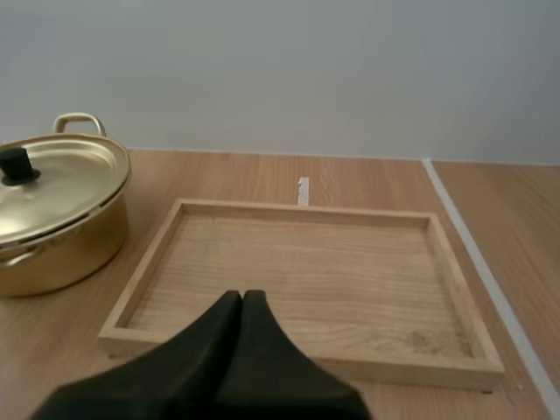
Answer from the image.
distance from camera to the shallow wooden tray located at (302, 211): 336mm
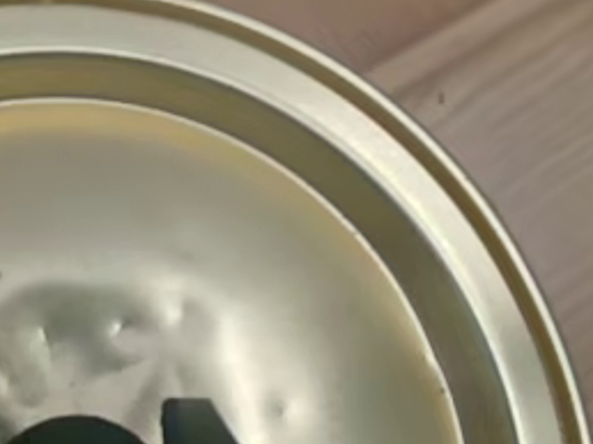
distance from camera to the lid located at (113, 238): 158mm
